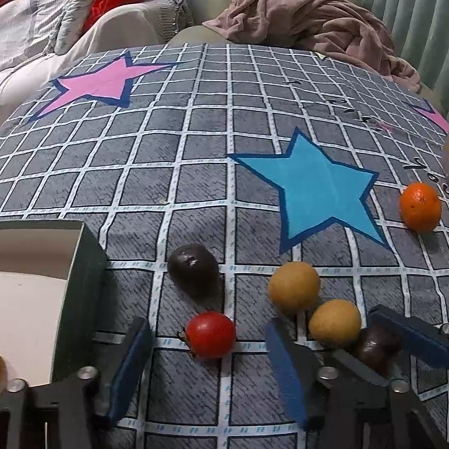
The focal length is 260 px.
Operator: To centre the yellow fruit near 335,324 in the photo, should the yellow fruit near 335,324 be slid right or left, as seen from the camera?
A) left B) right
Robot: A)
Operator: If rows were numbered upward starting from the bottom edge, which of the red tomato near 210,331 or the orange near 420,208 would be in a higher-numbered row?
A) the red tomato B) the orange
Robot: B)
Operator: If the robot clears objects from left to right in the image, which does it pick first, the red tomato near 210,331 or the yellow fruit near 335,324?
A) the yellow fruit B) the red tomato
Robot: B)
